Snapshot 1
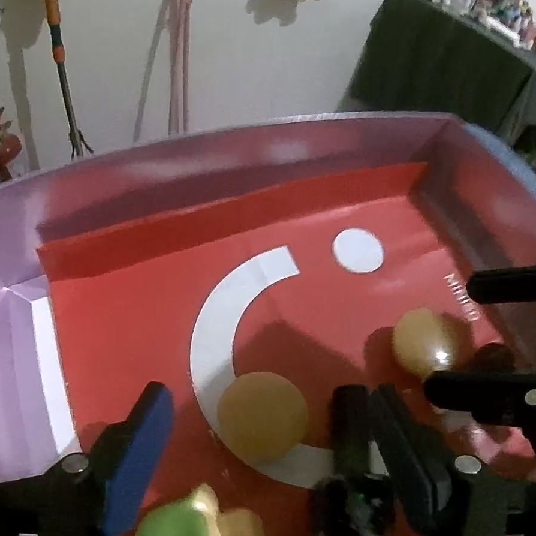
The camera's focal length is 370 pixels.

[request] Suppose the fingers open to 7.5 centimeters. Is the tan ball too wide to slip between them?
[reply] No
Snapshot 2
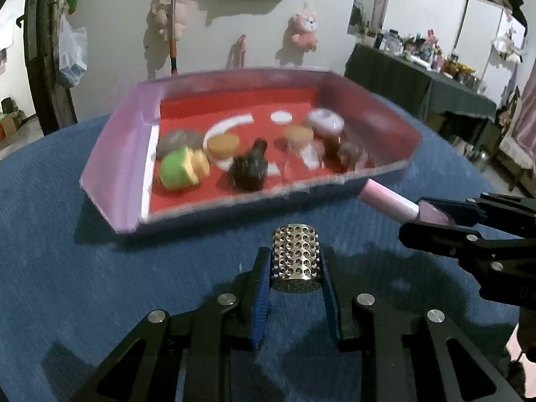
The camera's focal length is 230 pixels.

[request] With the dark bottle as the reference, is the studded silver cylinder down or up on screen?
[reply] Down
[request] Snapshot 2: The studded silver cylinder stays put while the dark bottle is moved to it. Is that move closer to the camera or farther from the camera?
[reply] Closer
